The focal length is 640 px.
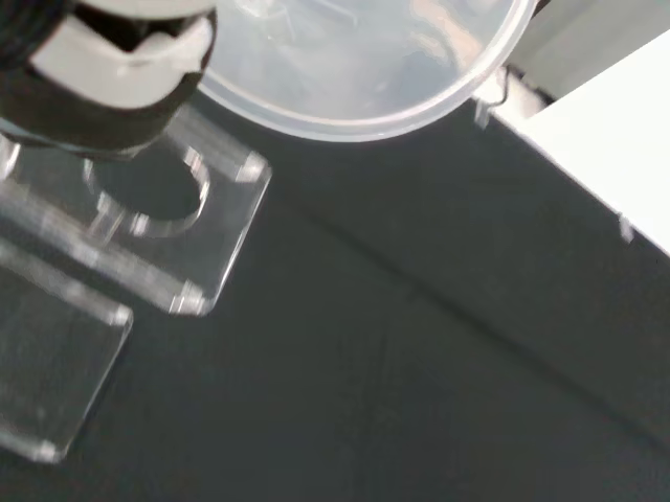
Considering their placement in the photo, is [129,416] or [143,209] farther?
[143,209]

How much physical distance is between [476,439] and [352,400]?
13.3 cm

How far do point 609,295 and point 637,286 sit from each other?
0.083 m

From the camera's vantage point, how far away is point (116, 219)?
230 millimetres

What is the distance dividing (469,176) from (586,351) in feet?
0.779

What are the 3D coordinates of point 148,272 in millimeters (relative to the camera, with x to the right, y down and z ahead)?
(-69, 7, 232)

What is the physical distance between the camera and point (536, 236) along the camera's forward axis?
77.1 cm

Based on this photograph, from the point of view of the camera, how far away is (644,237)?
95.0 centimetres

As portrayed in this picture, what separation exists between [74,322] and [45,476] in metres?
0.091

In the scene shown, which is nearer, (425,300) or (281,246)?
(281,246)

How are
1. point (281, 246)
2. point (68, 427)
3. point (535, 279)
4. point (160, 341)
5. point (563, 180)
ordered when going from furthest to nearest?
point (563, 180) > point (535, 279) > point (281, 246) > point (160, 341) > point (68, 427)

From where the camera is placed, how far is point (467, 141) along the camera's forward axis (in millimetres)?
779

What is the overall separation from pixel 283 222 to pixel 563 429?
34.7 cm

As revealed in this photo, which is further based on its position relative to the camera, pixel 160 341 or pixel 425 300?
pixel 425 300

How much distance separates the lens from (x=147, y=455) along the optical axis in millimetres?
387

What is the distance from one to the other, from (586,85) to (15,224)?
1247 millimetres

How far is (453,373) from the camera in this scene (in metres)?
0.576

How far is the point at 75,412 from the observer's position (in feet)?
1.226

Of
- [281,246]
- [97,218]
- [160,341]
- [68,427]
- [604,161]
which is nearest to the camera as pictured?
[97,218]

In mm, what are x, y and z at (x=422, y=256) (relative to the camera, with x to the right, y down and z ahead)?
(83, 5, 627)

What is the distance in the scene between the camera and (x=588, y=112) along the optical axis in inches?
52.39

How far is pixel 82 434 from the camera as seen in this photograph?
1.217ft

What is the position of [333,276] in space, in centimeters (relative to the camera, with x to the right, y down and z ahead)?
(-0.4, 2.1, 54.5)
